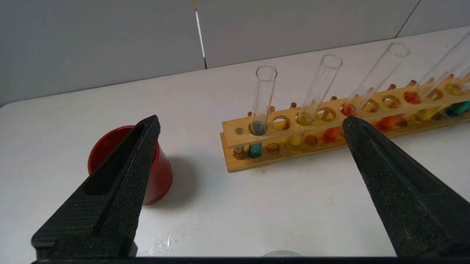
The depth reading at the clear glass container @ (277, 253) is 293 mm.
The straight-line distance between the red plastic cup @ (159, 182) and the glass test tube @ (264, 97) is 171 mm.
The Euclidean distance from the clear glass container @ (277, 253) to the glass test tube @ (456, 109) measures 358 mm.
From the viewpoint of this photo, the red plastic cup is 298 mm away.
